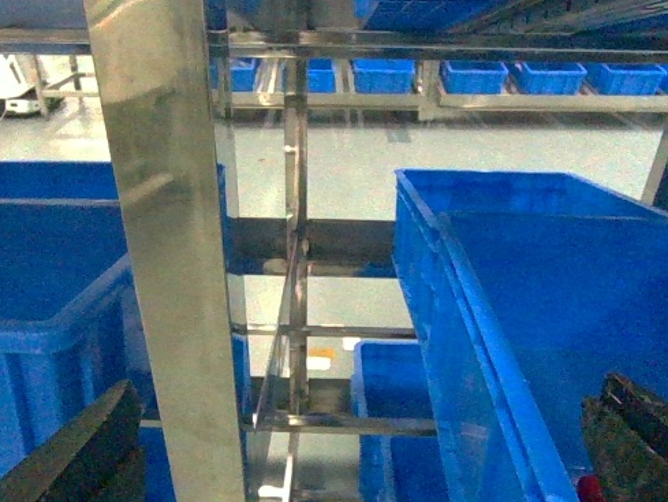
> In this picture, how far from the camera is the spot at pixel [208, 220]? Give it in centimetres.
The range from the camera to the spot at pixel [208, 220] is 20.3 cm.
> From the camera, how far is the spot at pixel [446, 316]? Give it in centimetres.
The spot at pixel [446, 316] lies at roughly 48.4 cm from the camera.
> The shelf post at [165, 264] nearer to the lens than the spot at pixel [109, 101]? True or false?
False
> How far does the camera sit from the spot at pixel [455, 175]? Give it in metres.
The estimated depth of the spot at pixel [455, 175] from the camera is 1.010 m.
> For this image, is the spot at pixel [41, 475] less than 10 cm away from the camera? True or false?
True
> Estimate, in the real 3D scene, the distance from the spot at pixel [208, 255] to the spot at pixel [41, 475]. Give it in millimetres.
The distance of the spot at pixel [208, 255] from the spot at pixel [41, 475] is about 142 mm.
